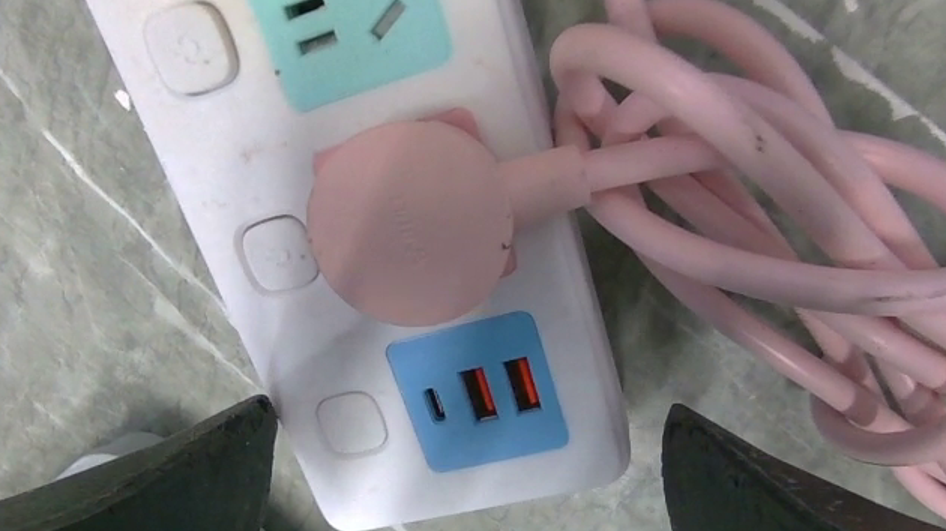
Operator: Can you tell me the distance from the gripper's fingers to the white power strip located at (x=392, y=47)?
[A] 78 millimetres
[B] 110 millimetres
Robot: [A]
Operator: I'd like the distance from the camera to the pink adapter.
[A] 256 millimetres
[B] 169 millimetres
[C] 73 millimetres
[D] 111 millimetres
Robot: [D]
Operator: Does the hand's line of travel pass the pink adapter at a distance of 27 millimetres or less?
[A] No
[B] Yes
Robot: [A]
